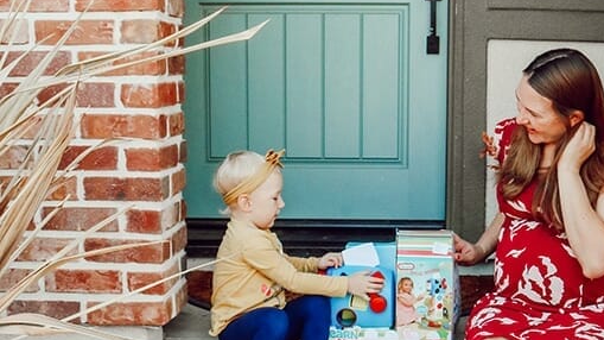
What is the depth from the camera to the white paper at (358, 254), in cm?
304.9
